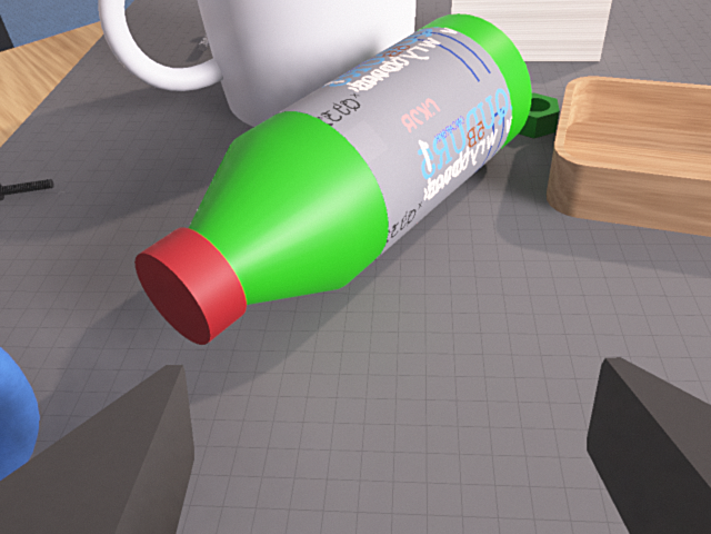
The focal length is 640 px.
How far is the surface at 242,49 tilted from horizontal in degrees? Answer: 87
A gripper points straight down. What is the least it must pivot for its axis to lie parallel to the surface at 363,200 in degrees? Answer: 26
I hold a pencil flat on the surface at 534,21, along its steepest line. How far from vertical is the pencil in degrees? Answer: 0
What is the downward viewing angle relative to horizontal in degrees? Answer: 42
